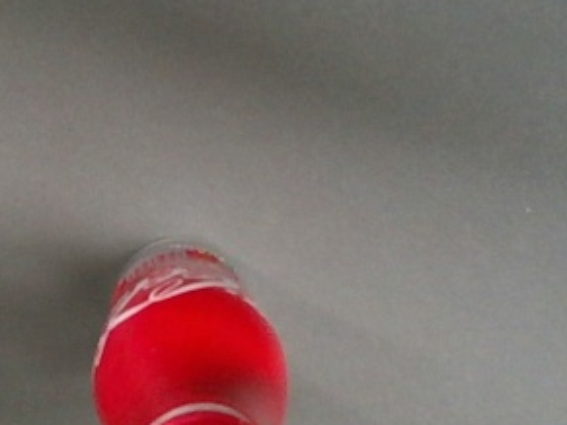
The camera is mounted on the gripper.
Out of the surface at (162,145) and the surface at (197,400), closest to the camera is the surface at (197,400).
The photo places the surface at (320,86) at a depth of 0.297m.
The estimated depth of the surface at (419,242) from the camera is 0.310m.
Relative to the camera, the surface at (285,143) sits at a depth of 0.296m.
The 3D distance between the surface at (197,400) and the surface at (419,242) comes to 0.183m.
Along the camera's viewing axis, the surface at (98,281) is 0.285m out.
From the lens, the surface at (55,318) is about 0.283m away.
